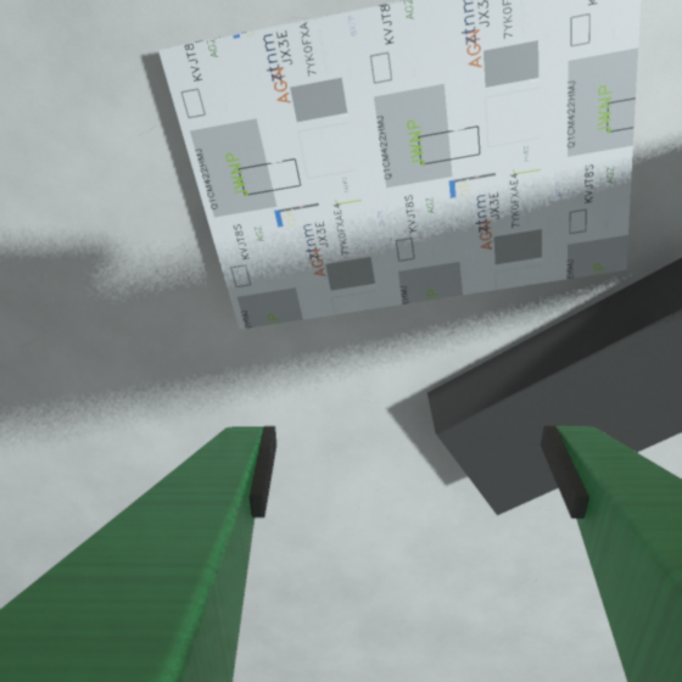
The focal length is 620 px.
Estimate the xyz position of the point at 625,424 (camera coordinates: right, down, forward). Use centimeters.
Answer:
(16.8, 4.9, 36.4)

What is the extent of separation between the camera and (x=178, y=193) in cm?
34.4

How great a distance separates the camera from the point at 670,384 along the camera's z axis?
350mm

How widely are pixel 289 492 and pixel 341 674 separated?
0.223m

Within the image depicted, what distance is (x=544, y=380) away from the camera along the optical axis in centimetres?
34.9

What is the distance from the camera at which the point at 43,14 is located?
0.989 ft

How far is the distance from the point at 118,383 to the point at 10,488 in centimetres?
13.4

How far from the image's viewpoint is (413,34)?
283 millimetres

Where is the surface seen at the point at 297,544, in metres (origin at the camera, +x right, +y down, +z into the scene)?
(-0.034, 0.159, 0.479)

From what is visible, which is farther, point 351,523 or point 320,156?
point 351,523

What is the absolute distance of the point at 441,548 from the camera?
480 mm

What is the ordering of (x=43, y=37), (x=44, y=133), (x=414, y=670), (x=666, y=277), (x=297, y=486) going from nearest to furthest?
(x=43, y=37) < (x=44, y=133) < (x=666, y=277) < (x=297, y=486) < (x=414, y=670)

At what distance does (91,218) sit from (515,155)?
0.772 feet

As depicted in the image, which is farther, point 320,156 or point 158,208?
point 158,208

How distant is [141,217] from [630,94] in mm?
263

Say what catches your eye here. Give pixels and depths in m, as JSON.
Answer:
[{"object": "box", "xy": [569, 384], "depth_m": 0.351}, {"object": "book", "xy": [412, 151], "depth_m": 0.309}]

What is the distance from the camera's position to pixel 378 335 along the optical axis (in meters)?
0.388

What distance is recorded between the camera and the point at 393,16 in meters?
0.280
